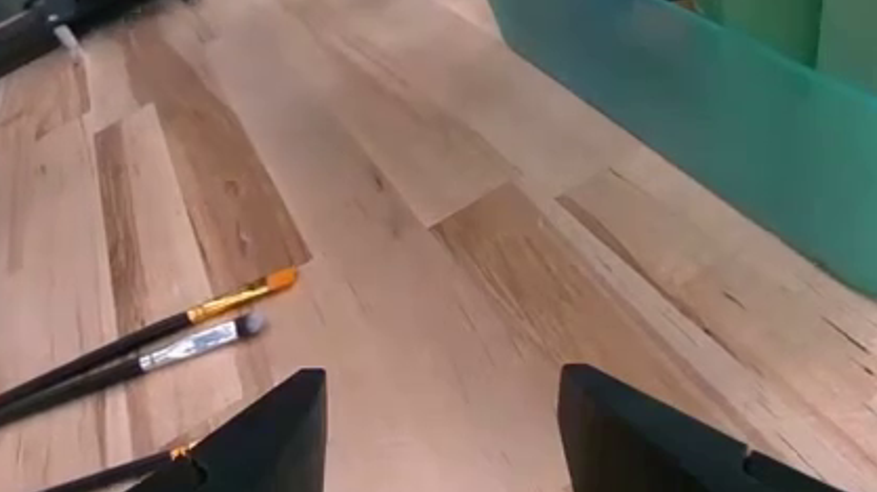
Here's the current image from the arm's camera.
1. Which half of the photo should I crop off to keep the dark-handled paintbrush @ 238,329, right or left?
right
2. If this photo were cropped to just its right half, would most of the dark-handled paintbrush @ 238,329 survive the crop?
no
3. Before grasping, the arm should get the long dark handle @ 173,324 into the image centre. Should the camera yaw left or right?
left
